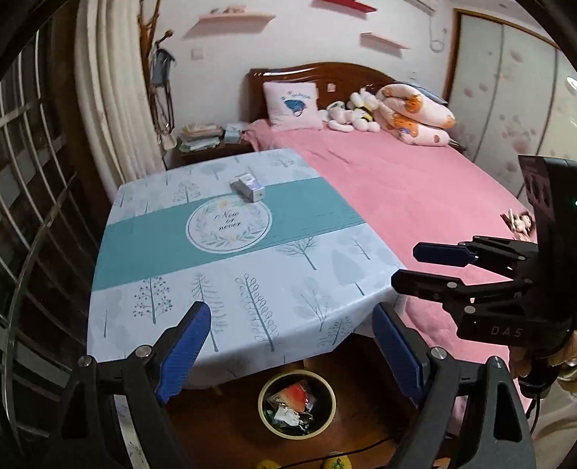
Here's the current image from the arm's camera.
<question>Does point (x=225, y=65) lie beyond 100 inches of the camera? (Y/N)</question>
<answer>N</answer>
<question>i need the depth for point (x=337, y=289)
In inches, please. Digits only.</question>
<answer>15.8</answer>
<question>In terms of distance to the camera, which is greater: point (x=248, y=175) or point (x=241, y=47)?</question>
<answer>point (x=241, y=47)</answer>
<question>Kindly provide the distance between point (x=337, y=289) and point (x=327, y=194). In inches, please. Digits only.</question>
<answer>12.0</answer>
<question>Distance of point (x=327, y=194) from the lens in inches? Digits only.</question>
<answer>24.5</answer>
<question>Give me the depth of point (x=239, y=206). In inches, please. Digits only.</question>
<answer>22.3</answer>
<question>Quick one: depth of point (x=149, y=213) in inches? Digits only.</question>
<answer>21.2</answer>
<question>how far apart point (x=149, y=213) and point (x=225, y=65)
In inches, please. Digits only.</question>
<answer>52.0</answer>
